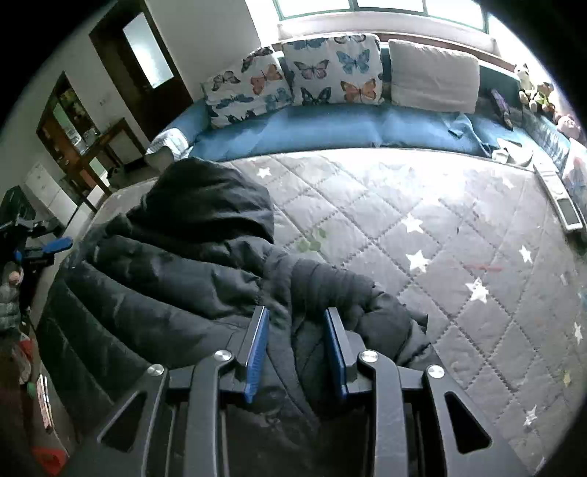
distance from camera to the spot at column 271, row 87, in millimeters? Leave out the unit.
1028
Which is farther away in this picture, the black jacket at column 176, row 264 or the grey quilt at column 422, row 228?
grey quilt
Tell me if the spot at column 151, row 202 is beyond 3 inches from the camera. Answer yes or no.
Yes
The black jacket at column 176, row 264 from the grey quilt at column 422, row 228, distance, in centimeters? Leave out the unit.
20
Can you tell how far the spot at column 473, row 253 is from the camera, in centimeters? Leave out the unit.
15
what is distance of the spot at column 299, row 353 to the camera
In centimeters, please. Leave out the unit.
10
